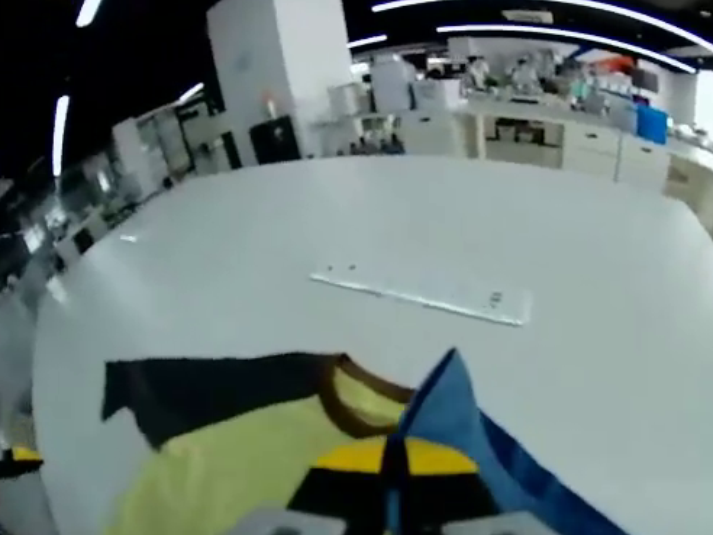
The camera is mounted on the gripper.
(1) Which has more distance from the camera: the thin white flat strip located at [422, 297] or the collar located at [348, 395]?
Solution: the thin white flat strip
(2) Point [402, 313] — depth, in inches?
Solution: roughly 13.6 in
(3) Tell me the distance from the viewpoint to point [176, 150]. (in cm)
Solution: roughly 467.3 cm
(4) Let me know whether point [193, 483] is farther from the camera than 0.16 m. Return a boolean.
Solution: true
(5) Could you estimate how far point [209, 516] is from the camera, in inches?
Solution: roughly 6.9 in
